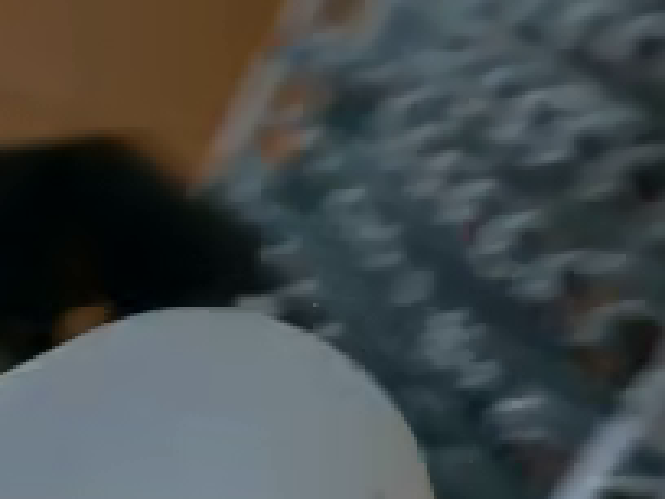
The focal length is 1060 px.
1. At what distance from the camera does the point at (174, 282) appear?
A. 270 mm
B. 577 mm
A. 270 mm
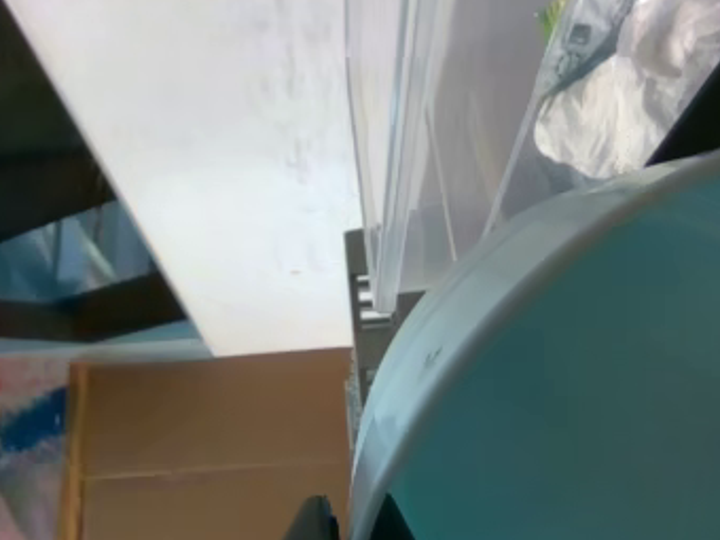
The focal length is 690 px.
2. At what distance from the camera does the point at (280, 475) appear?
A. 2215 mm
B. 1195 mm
B. 1195 mm
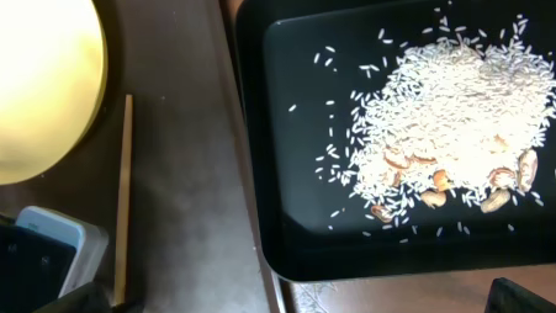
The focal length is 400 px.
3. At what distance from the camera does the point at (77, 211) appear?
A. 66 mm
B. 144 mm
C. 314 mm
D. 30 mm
C. 314 mm
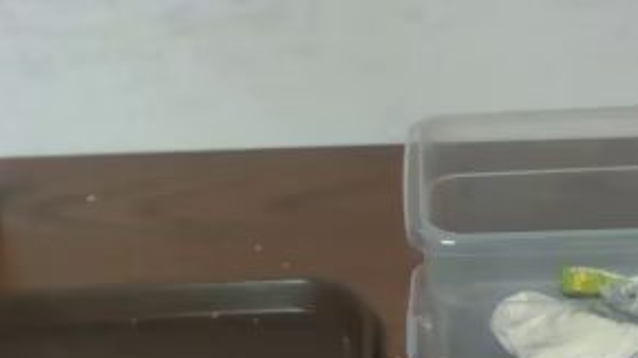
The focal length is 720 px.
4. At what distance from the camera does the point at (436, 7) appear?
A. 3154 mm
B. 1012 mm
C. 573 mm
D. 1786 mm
C. 573 mm
